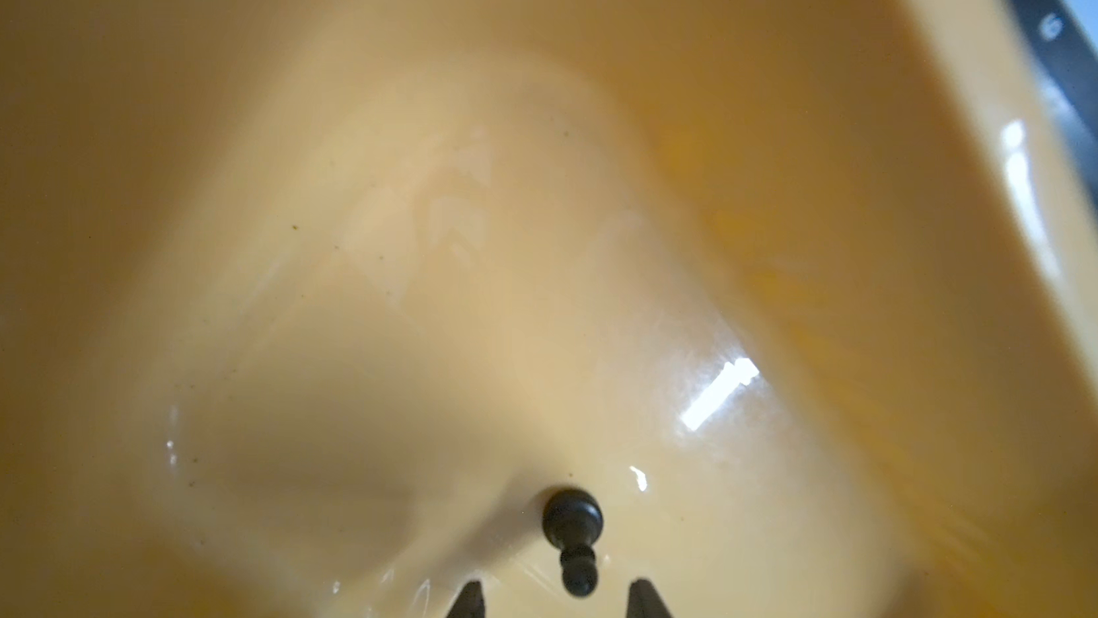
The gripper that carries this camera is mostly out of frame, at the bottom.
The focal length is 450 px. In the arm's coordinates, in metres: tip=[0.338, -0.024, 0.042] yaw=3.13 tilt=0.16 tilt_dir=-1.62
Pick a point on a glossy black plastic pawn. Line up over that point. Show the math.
Glossy black plastic pawn: at (574, 515)
Where the gripper would land: (550, 550)
Error right in the image ≈ 0.006 m
Error up in the image ≈ 0.007 m
Image right, in the arm's axes = (cos(yaw), sin(yaw)) = (cos(3.13), sin(3.13)) = (-1.000, 0.012)
Image up, in the arm's axes = (-sin(yaw), cos(yaw)) = (-0.012, -1.000)
Move = error right × image right + error up × image up = 0.006 × (-1.000, 0.012) + 0.007 × (-0.012, -1.000) = (-0.006, -0.007) m
New position = tip + move = (0.338, -0.024) + (-0.006, -0.007) = (0.332, -0.031) m
Distance to move = √((-0.006)² + (-0.007)²) = 0.009 m
Lined up to begin with (within 0.02 m)? 0.009 < 0.02, so yes
